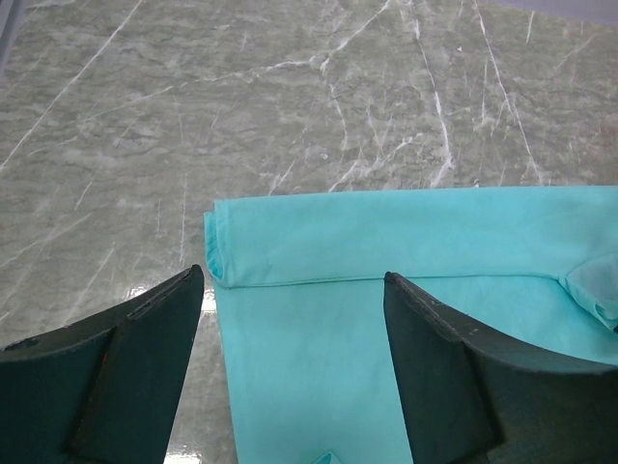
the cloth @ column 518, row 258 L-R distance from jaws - 230 mm right
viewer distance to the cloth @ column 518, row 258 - 403 mm
